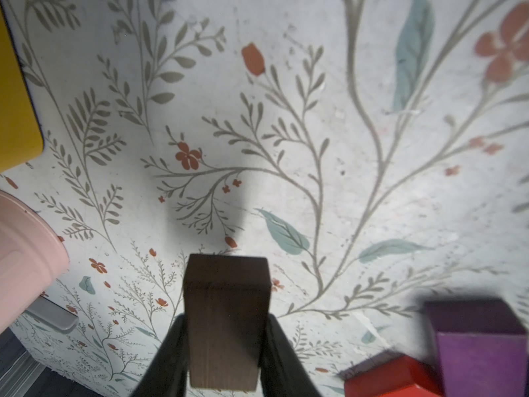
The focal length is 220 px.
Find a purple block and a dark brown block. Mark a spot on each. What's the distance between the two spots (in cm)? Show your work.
Purple block: at (479, 332), depth ~ 9.4 cm
Dark brown block: at (226, 283), depth ~ 7.4 cm
Gap in the image plane ~ 11.0 cm
Depth gap = 9.4 - 7.4 = 2.0 cm
Total distance = sqrt(gap in the image plane**2 + depth gap**2) = sqrt(11.0**2 + 2.0**2) = 11.2 cm
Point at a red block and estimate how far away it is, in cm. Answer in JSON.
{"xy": [402, 378], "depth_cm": 12.8}
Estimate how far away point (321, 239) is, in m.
0.107
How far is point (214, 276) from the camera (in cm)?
7.5
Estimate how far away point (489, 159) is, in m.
0.072
